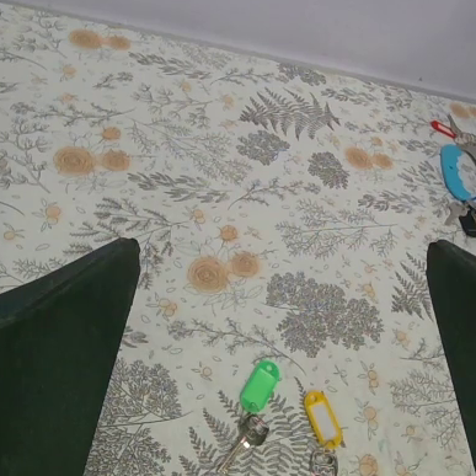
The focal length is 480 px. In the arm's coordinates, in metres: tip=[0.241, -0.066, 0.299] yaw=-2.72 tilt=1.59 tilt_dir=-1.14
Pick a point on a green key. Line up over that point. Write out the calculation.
Green key: at (262, 380)
Spot straight below the gripper: (147, 449)
Gap right in the picture ≈ 0.087 m
Gap up in the picture ≈ 0.061 m
Picture right, in the arm's axes = (cos(yaw), sin(yaw)) = (cos(-2.72), sin(-2.72)) = (-0.912, -0.409)
Picture up, in the arm's axes = (-sin(yaw), cos(yaw)) = (0.409, -0.912)
Move = gap right * picture right + gap up * picture up = 0.087 * (-0.912, -0.409) + 0.061 * (0.409, -0.912) = (-0.054, -0.091) m
New position = tip + move = (0.241, -0.066) + (-0.054, -0.091) = (0.187, -0.157) m
Length of the move = sqrt((-0.054)^2 + (-0.091)^2) = 0.106 m
Already lined up (within 0.02 m)? 0.106 >= 0.02, so no
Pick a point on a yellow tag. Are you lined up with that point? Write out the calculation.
Yellow tag: at (329, 432)
Spot straight below the gripper: (147, 449)
Gap right in the picture ≈ 0.148 m
Gap up in the picture ≈ 0.024 m
Picture right, in the arm's axes = (cos(yaw), sin(yaw)) = (cos(-2.72), sin(-2.72)) = (-0.912, -0.409)
Picture up, in the arm's axes = (-sin(yaw), cos(yaw)) = (0.409, -0.912)
Move = gap right * picture right + gap up * picture up = 0.148 * (-0.912, -0.409) + 0.024 * (0.409, -0.912) = (-0.125, -0.082) m
New position = tip + move = (0.241, -0.066) + (-0.125, -0.082) = (0.116, -0.148) m
Length of the move = sqrt((-0.125)^2 + (-0.082)^2) = 0.149 m
Lined up (within 0.02 m)? 0.149 >= 0.02, so no
